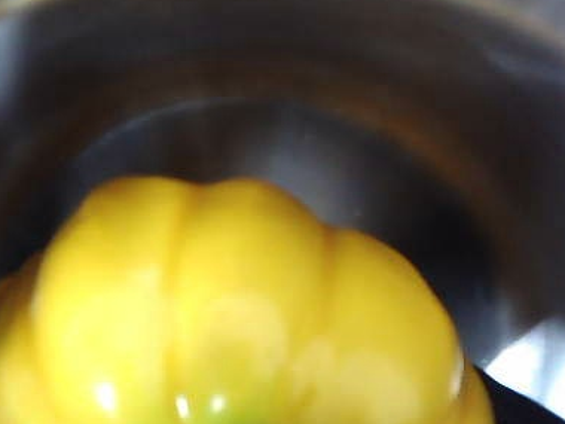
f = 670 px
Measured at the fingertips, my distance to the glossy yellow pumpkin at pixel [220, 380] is 5.4 cm.
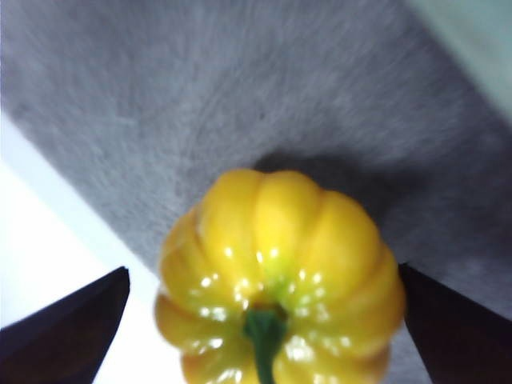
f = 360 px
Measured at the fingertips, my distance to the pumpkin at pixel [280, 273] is 3.0 cm.
